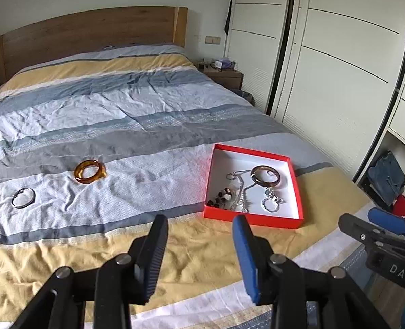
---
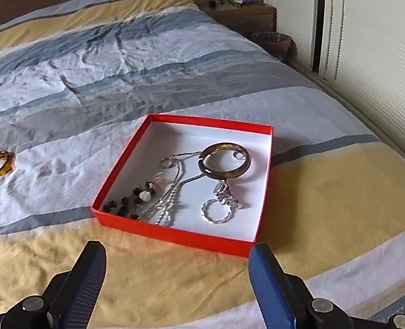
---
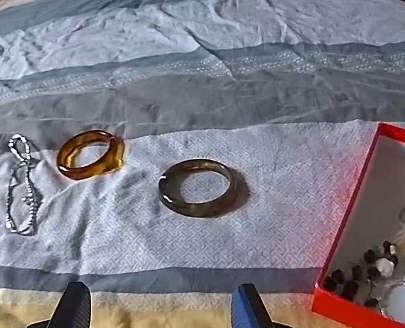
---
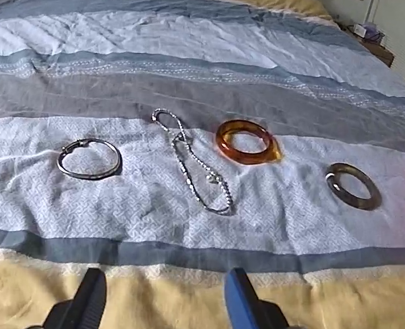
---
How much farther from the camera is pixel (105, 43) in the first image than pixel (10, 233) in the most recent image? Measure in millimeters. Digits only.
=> 1184
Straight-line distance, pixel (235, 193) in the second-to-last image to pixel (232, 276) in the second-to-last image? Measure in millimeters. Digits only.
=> 89
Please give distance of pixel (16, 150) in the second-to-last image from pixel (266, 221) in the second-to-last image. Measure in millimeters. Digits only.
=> 328
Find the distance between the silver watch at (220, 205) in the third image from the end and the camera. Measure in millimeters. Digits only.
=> 381
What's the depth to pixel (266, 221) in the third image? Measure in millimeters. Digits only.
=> 325
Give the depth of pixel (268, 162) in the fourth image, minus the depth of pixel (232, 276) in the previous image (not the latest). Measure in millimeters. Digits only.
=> 80
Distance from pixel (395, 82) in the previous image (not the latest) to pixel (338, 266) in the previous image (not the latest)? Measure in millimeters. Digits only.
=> 341
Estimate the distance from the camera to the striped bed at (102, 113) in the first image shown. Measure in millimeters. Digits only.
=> 709
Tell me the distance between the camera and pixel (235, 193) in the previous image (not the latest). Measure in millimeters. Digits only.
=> 353
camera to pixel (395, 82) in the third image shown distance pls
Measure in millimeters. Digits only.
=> 491
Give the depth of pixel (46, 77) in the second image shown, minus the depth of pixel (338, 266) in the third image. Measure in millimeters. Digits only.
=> 511
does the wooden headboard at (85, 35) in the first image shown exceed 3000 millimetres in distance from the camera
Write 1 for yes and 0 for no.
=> 0
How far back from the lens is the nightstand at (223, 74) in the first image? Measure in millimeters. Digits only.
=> 1767
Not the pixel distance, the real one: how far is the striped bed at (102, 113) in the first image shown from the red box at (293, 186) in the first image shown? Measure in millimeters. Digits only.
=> 691
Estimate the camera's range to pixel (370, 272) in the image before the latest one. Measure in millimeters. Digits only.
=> 269
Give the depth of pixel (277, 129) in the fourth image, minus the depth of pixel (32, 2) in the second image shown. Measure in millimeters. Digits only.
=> -975
